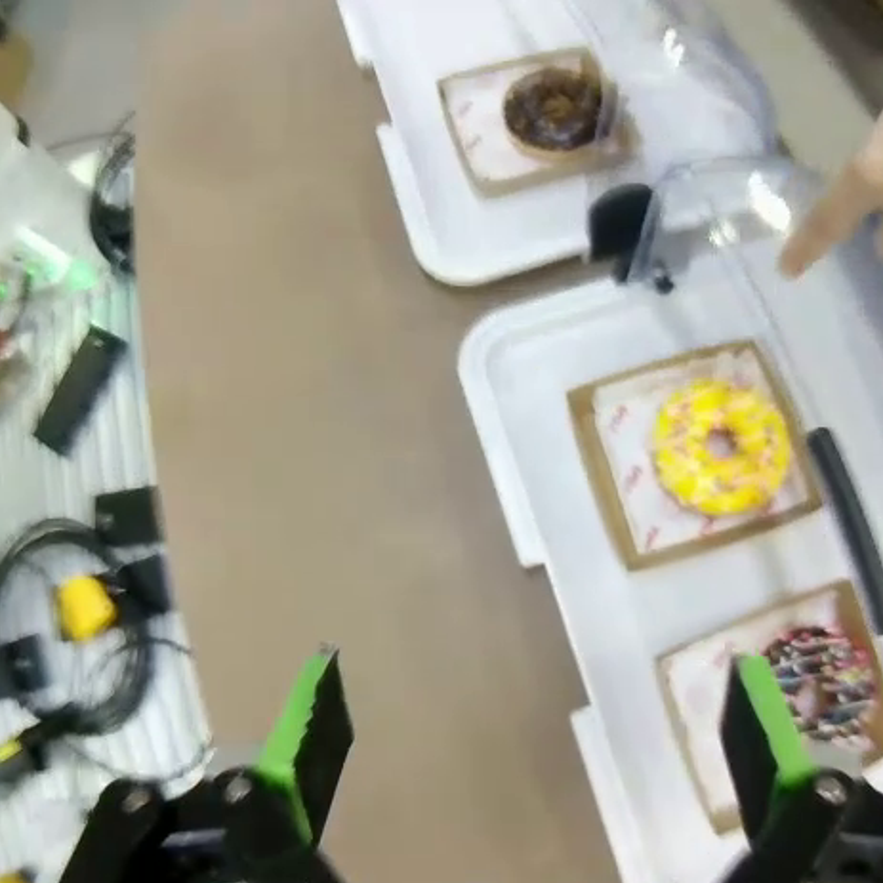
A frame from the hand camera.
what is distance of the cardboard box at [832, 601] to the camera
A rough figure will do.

It's 43 cm away.

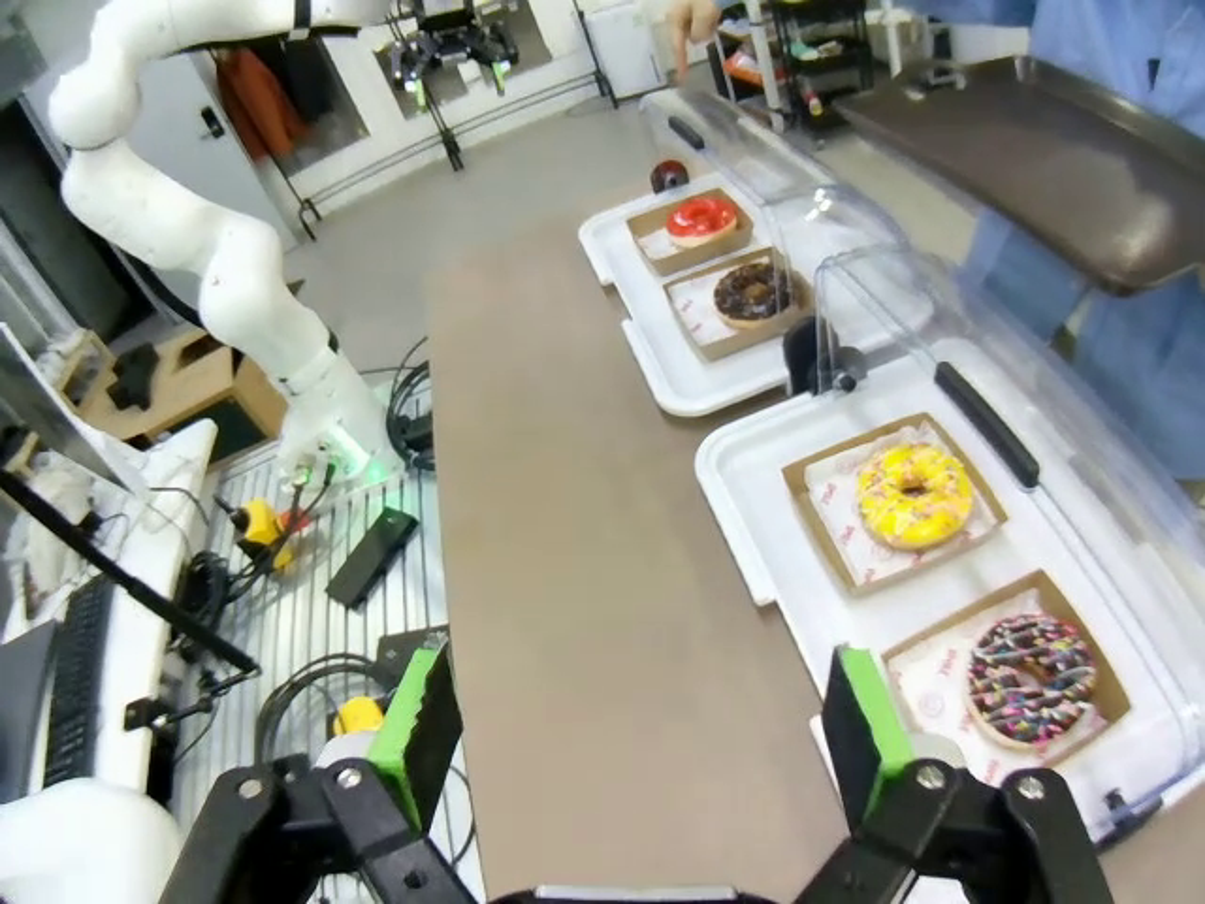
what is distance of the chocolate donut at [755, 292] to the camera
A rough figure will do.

It's 73 cm away.

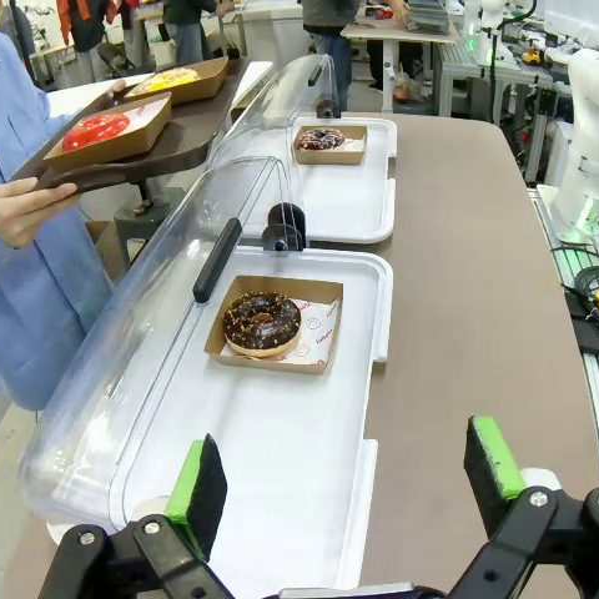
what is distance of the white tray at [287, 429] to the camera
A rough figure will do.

It's 45 cm away.

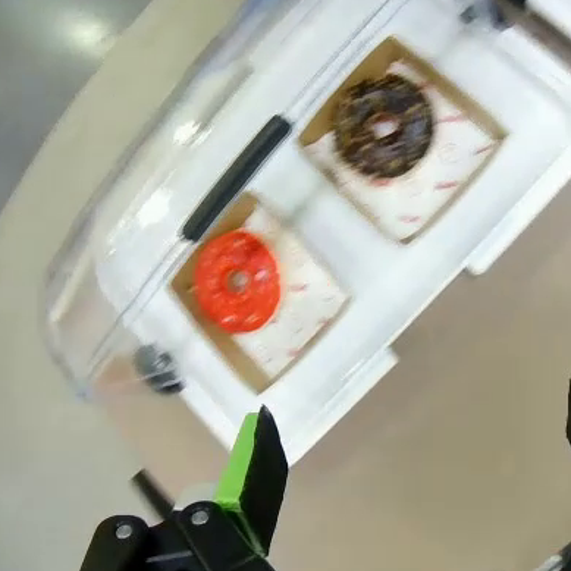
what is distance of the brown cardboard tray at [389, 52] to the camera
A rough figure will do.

It's 46 cm away.

